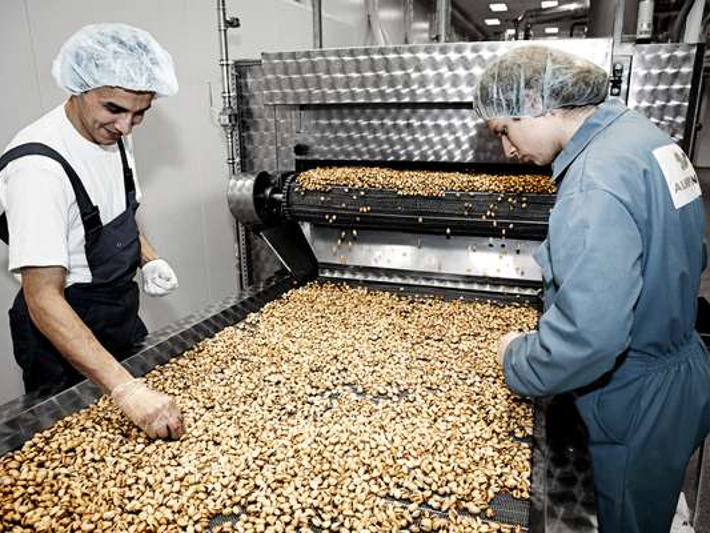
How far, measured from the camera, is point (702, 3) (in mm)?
3264

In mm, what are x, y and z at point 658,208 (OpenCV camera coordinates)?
(699, -133, 1201)

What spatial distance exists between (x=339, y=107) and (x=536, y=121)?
144 cm

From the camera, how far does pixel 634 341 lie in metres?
1.36

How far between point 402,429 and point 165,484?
2.10 ft

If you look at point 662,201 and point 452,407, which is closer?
point 662,201

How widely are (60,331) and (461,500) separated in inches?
43.8

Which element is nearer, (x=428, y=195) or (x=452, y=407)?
(x=452, y=407)

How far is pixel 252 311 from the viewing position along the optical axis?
2392 millimetres

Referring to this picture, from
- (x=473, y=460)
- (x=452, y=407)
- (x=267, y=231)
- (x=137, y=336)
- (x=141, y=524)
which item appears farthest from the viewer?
(x=267, y=231)

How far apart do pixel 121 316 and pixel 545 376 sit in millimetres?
1468

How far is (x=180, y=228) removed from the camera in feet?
11.7

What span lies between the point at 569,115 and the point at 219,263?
10.1 feet

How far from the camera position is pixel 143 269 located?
6.99 ft

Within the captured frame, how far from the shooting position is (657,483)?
1438mm

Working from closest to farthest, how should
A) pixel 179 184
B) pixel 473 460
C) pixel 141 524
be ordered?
pixel 141 524, pixel 473 460, pixel 179 184

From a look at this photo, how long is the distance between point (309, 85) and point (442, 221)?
2.99 feet

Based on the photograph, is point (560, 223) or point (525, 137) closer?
point (560, 223)

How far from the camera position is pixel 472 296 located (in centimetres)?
253

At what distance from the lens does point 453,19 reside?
11214 millimetres

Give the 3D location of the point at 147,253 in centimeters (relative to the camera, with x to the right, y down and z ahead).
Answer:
(-86, -5, 216)

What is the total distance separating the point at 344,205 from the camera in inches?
92.4

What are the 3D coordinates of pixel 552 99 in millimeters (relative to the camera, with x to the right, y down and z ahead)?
(522, -443, 1381)
